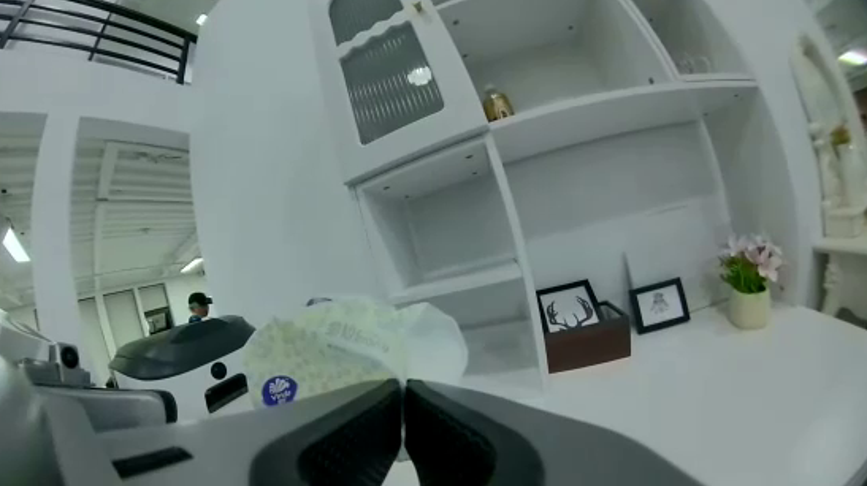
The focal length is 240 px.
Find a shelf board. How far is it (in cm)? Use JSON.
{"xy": [507, 271], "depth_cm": 40.6}
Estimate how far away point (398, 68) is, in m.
0.402
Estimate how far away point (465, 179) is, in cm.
59.8
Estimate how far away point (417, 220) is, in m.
0.681
